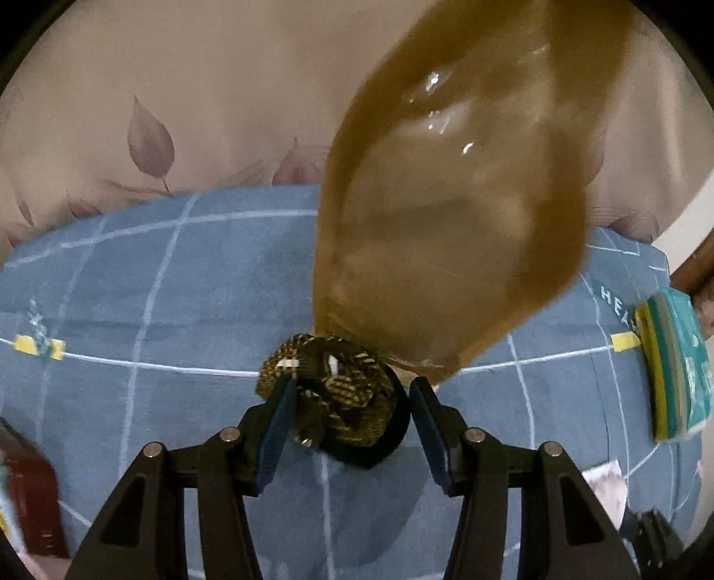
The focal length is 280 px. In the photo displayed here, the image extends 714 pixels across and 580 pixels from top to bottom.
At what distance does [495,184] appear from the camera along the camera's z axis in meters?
0.045

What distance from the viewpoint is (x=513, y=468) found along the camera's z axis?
0.062 m

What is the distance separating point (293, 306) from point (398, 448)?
0.103 m

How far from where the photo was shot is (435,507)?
11.2 cm

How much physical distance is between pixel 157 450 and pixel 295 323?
109 mm

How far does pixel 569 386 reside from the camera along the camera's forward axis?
5.80 inches

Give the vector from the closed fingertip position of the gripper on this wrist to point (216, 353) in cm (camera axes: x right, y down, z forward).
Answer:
(-8.0, -0.8, 1.6)

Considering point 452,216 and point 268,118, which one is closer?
point 452,216

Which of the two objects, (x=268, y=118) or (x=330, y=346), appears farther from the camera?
(x=268, y=118)

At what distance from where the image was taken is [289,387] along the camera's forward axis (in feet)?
0.347

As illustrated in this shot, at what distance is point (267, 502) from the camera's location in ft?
0.356

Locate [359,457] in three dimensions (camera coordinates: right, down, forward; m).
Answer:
(0.003, 0.067, 0.110)

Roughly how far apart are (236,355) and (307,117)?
0.182m

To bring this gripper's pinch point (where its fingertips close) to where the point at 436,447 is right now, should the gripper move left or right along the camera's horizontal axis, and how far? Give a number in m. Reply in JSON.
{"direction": "right", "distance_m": 0.027}

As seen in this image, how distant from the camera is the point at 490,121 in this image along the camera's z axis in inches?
1.45

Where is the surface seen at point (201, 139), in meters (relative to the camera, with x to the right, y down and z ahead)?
(-0.130, -0.145, 0.177)

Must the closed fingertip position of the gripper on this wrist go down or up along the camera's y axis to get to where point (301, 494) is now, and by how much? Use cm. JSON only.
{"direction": "down", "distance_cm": 5.9}

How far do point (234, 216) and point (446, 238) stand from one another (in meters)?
0.192

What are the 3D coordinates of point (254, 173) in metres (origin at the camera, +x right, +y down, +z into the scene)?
(-0.089, -0.122, 0.217)

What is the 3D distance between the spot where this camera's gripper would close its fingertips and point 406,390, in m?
0.030

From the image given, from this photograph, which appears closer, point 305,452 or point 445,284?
point 445,284

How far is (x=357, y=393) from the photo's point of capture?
119 millimetres

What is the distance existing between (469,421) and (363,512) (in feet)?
0.253

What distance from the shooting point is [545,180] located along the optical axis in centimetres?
3.8

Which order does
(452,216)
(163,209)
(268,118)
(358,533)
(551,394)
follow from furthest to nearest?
(163,209), (268,118), (551,394), (358,533), (452,216)

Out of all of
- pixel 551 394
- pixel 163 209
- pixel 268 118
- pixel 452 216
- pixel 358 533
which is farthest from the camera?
pixel 163 209

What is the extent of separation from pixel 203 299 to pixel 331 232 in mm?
130
